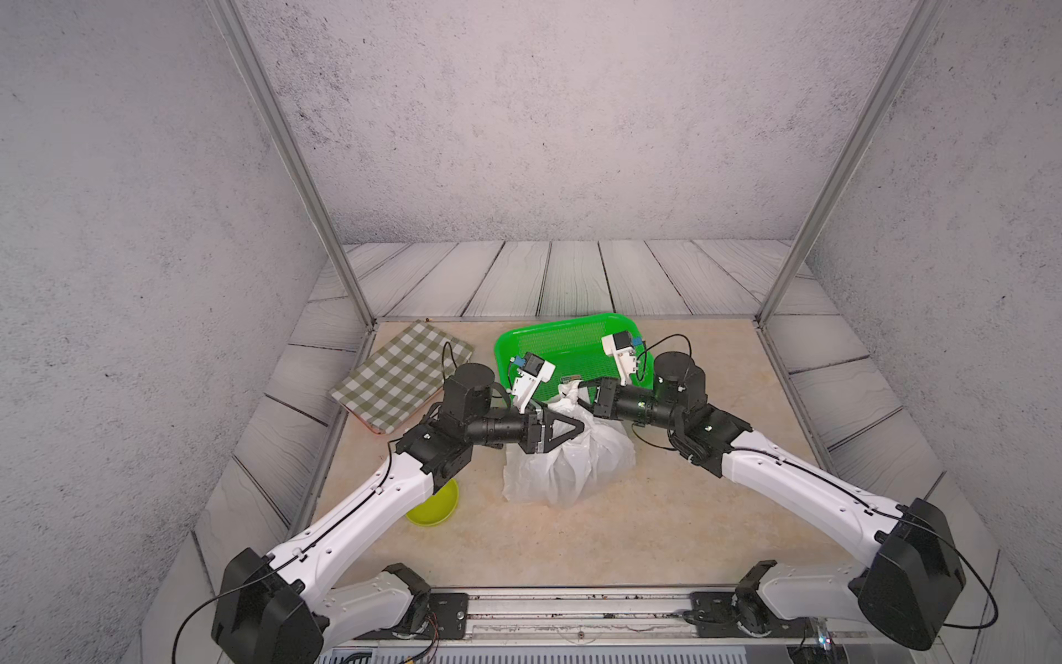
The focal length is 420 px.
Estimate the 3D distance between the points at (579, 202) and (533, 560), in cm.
79.5
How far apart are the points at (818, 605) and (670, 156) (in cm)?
84.8
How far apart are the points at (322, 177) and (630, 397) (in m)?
0.839
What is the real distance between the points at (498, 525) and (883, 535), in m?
0.644
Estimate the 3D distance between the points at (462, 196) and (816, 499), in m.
0.895
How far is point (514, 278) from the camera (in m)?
1.167
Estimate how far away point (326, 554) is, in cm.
43.0
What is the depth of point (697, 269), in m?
1.152
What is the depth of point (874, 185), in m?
0.856
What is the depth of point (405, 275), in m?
1.163
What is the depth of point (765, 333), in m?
1.262
